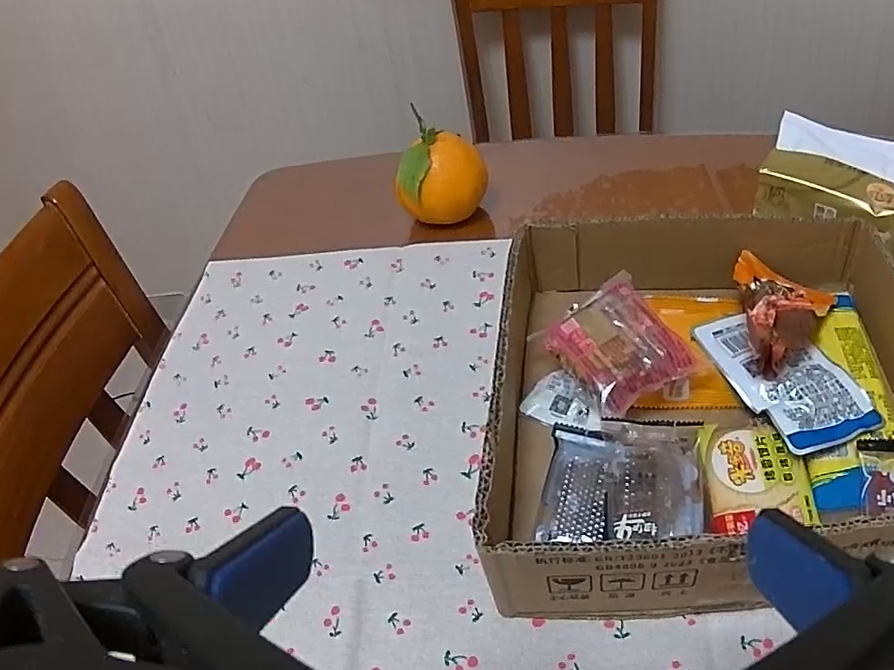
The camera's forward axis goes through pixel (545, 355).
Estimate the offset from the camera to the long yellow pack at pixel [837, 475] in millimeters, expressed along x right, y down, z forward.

[167, 66, 336]

